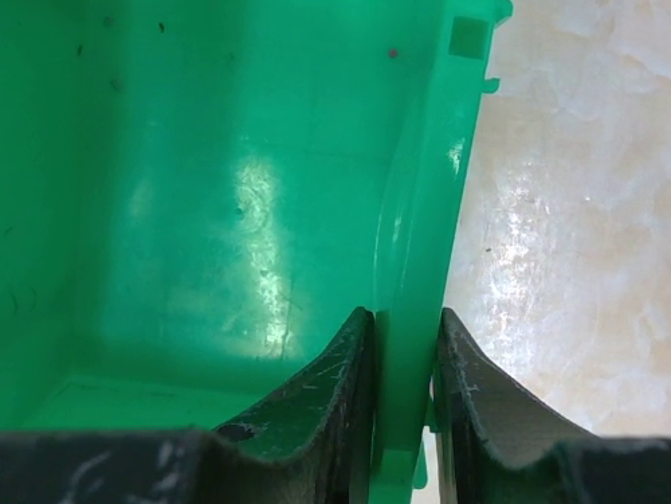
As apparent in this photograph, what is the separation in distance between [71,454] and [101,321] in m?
0.182

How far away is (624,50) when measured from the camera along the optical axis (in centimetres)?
17.2

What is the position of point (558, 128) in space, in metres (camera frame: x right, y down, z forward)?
(0.073, -0.040, 0.180)

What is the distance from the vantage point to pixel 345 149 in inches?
7.31

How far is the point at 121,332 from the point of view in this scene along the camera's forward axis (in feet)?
0.679

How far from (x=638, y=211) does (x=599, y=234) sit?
0.015 meters

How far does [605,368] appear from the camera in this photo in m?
0.197

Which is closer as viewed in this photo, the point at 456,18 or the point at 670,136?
the point at 456,18

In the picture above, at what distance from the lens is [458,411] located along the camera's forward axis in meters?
0.083

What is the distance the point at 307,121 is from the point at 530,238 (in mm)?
83

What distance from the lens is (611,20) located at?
0.170 m

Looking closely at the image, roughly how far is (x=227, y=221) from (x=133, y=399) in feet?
0.224

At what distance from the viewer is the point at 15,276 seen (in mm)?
170

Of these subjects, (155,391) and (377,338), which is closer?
(377,338)

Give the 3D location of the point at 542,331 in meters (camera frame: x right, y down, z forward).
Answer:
(0.073, 0.028, 0.196)

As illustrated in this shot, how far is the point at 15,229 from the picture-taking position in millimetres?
167

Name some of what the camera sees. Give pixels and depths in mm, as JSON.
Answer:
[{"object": "green bin", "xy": [189, 156], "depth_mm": 191}]

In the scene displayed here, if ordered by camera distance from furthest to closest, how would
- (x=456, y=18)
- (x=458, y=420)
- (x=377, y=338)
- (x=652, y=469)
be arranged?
(x=377, y=338), (x=456, y=18), (x=458, y=420), (x=652, y=469)
